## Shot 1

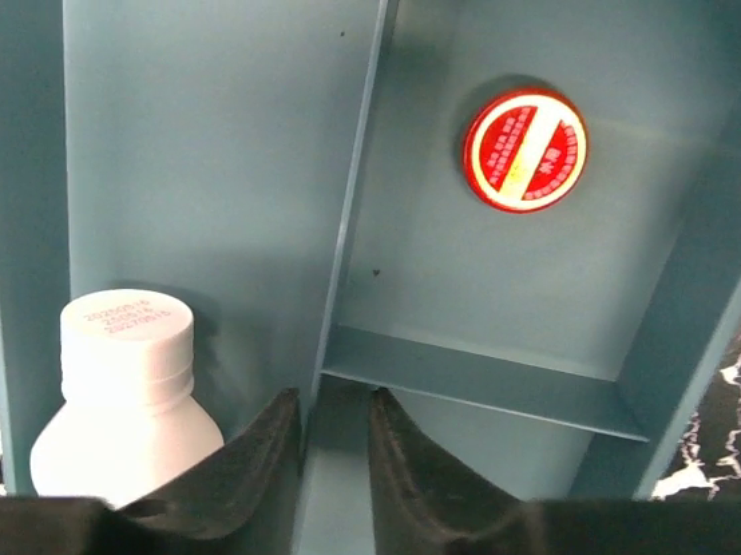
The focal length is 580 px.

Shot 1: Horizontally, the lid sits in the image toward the left.
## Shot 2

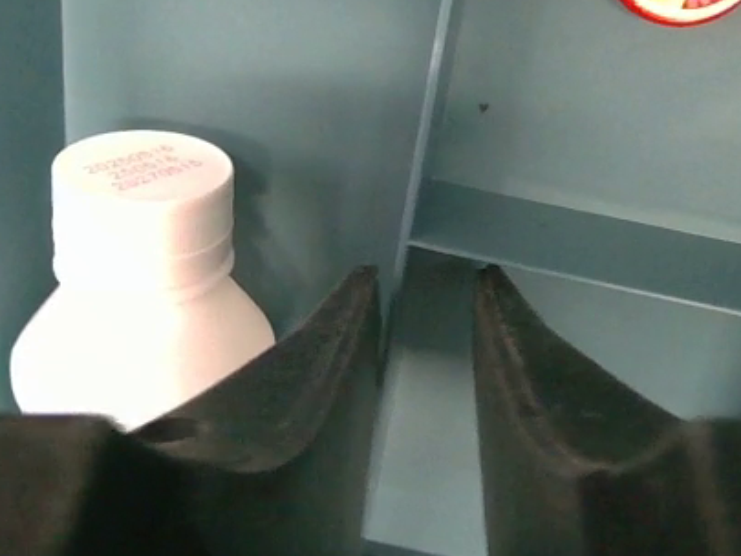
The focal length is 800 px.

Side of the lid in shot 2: left.
